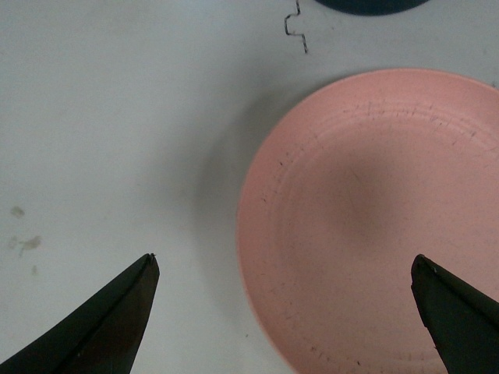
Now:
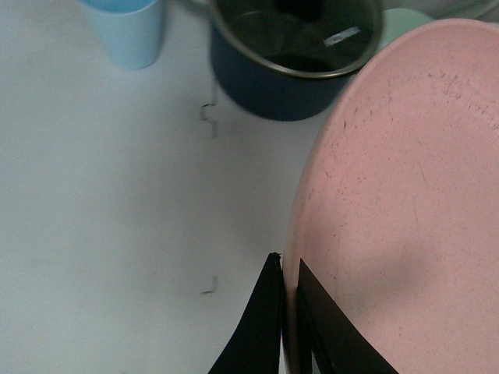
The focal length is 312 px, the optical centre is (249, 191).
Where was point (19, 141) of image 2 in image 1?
[99, 101]
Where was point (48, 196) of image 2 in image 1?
[137, 153]
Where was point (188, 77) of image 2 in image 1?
out of view
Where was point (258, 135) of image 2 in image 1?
[361, 38]
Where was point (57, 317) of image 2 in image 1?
[169, 279]
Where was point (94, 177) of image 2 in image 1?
[179, 124]
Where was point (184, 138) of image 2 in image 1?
[270, 61]
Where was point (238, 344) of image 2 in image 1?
on the gripper
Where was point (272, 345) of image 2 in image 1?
on the gripper
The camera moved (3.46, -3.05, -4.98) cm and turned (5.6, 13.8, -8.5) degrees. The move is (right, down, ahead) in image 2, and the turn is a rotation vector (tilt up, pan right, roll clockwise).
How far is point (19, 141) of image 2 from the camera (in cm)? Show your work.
Same point in image 1: (99, 101)
Lens distortion: small
Corrected for the turn = (99, 101) rotated by (-5.6, -13.8, 8.5) degrees = (15, 92)
Parallax in y = 92 - 141 = -49 px
Pixels from centre = 92 - 191 = -99 px
Depth = (focal length × move down - pixels from centre × move ahead) / parallax = (312 × (-3.05) - (-99) × (-4.98)) / (-49) = (-951.6 - 493.02) / (-49) = -1444.62 / (-49) = 29.5 cm
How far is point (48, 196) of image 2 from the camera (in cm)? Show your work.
Same point in image 1: (137, 153)
Lens distortion: small
Corrected for the turn = (137, 153) rotated by (-5.6, -13.8, 8.5) degrees = (50, 157)
Parallax in y = 157 - 196 = -39 px
Pixels from centre = 157 - 191 = -34 px
Depth = (focal length × move down - pixels from centre × move ahead) / parallax = (312 × (-3.05) - (-34) × (-4.98)) / (-39) = (-951.6 - 169.32) / (-39) = -1120.92 / (-39) = 28.7 cm
